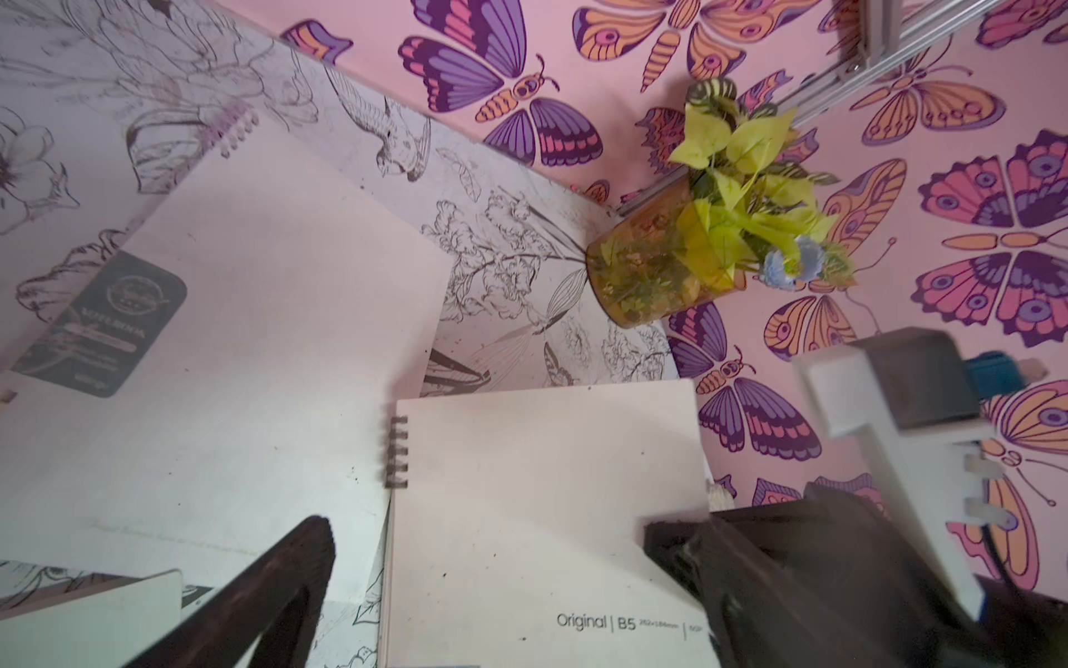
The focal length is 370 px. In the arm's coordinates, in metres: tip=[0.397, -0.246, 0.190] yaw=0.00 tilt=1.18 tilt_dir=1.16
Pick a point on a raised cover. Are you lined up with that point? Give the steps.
Raised cover: at (549, 520)
Where the gripper would land, going straight down: (300, 555)
Error right in the picture ≈ 0.099 m
Error up in the picture ≈ 0.015 m
Picture right, in the arm's axes = (cos(yaw), sin(yaw)) = (cos(0.00), sin(0.00)) = (1.000, 0.000)
Picture up, in the arm's axes = (-sin(yaw), cos(yaw)) = (0.000, 1.000)
Move = error right × picture right + error up × picture up = 0.099 × (1.000, 0.000) + 0.015 × (0.000, 1.000) = (0.099, 0.015) m
Goal = tip + move = (0.397, -0.246) + (0.099, 0.015) = (0.496, -0.231) m
Distance to move = √(0.099² + 0.015²) = 0.100 m
Lined up (within 0.02 m)? 0.100 ≥ 0.02, so no
